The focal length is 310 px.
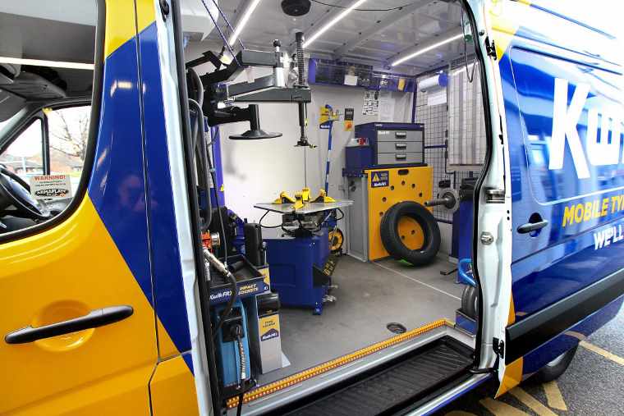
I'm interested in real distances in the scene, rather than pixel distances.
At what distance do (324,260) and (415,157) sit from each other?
7.63 ft

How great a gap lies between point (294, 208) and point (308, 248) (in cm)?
39

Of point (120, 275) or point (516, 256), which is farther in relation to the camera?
point (516, 256)

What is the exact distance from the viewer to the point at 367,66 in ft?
14.9

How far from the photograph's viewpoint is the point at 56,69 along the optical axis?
3.50 feet

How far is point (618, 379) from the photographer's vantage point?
6.56 ft

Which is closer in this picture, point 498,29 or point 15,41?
point 15,41

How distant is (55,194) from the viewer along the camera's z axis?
914 mm

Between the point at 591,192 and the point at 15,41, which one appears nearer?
the point at 15,41

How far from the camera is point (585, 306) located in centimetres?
165

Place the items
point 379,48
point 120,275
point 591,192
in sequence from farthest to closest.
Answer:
point 379,48 > point 591,192 > point 120,275

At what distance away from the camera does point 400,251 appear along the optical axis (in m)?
3.90

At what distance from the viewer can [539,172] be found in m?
1.39

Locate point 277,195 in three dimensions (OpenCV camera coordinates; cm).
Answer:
(-47, -17, 433)

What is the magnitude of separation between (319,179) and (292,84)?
2.71m

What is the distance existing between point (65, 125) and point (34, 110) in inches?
15.8

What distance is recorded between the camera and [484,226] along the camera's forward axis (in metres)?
1.33

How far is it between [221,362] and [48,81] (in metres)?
1.48

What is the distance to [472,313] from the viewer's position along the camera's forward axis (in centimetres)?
178

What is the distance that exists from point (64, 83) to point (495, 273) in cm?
185

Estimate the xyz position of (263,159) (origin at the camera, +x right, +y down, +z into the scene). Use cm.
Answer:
(-65, -64, 416)

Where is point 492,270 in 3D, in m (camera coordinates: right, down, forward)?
(0.76, 0.26, 1.32)

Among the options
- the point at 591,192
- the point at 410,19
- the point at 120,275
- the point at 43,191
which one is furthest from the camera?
the point at 410,19
